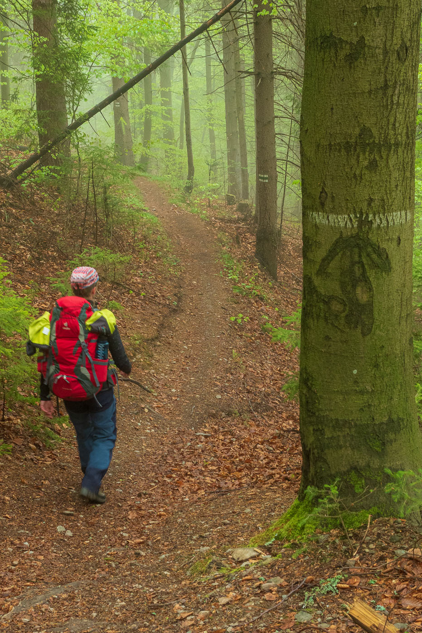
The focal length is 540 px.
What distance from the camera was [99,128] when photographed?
5027 cm

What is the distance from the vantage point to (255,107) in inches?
537

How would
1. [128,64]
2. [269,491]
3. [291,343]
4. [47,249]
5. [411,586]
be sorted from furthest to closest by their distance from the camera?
[128,64] > [47,249] > [291,343] > [269,491] > [411,586]

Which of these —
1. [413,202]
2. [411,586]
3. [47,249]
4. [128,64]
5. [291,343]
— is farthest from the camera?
[128,64]

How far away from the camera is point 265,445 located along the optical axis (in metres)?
7.01

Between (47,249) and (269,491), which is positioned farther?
(47,249)

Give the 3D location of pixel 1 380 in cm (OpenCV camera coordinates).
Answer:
(-223, 68, 567)

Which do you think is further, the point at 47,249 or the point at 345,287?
the point at 47,249

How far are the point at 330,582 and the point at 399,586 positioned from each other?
35cm

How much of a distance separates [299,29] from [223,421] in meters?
7.74

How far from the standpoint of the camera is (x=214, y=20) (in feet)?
35.7

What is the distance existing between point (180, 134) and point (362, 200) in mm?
34782

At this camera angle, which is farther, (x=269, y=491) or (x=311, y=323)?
(x=269, y=491)

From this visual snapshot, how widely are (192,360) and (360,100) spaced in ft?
24.3

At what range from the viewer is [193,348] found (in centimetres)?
1053

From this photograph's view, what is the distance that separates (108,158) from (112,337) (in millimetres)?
8390

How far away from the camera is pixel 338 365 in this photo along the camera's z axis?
3186 millimetres

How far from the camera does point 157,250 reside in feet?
48.1

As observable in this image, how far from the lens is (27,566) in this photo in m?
3.93

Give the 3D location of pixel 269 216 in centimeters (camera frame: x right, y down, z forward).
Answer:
(156, -265, 1469)

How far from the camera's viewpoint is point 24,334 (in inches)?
224

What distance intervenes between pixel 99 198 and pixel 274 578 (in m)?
10.9

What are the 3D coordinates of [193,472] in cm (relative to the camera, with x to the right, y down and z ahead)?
(-20, 184, 633)
